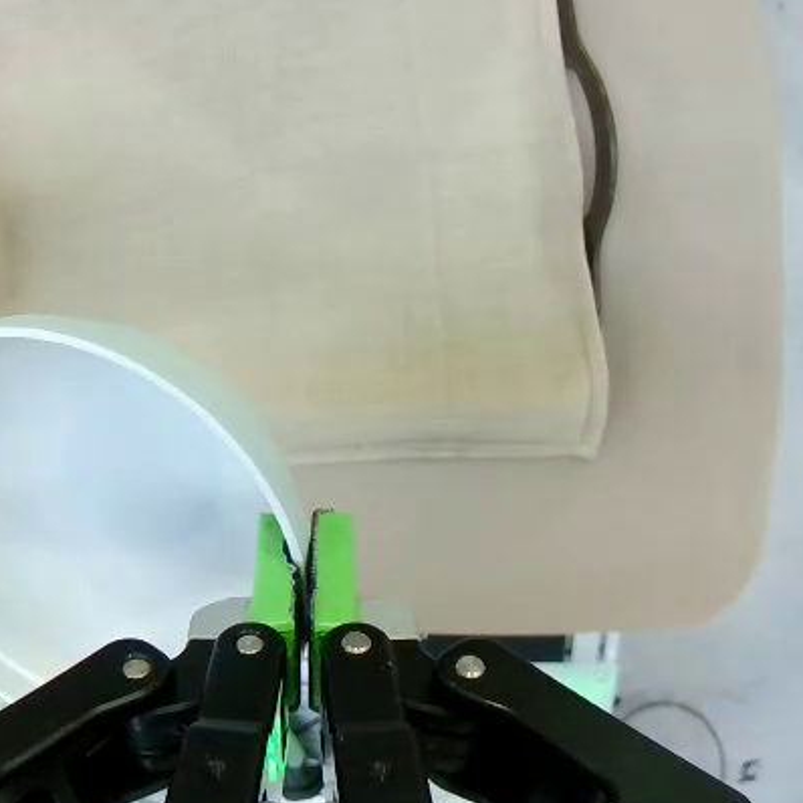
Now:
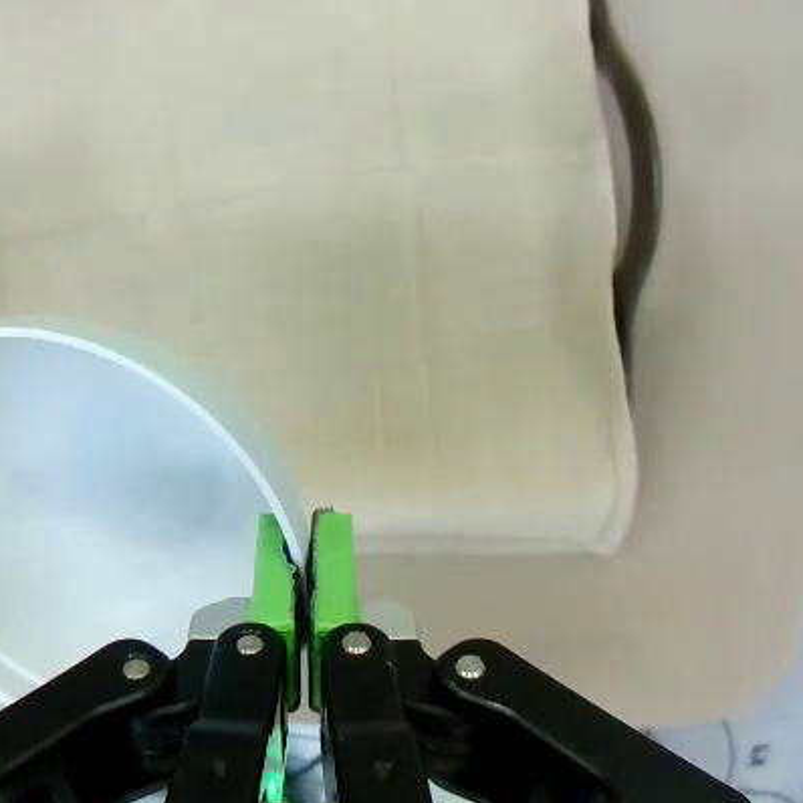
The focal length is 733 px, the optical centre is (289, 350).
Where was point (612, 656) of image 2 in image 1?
[596, 560]
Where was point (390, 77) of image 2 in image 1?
[411, 75]
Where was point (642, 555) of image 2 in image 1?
[617, 465]
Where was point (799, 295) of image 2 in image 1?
[735, 245]
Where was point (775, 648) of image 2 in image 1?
[740, 559]
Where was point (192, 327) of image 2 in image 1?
[251, 267]
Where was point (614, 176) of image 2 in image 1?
[581, 150]
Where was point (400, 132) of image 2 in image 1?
[418, 115]
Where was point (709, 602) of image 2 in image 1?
[677, 510]
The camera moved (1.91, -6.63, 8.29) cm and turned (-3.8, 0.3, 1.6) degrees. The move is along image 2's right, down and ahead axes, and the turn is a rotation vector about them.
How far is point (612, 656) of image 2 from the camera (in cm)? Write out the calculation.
Same point in image 1: (596, 560)
Lens distortion: too large to triangulate
Depth ≈ 34.3 cm
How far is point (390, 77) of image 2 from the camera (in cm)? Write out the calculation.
Same point in image 1: (411, 75)
Lens distortion: too large to triangulate
Depth ≈ 29.6 cm
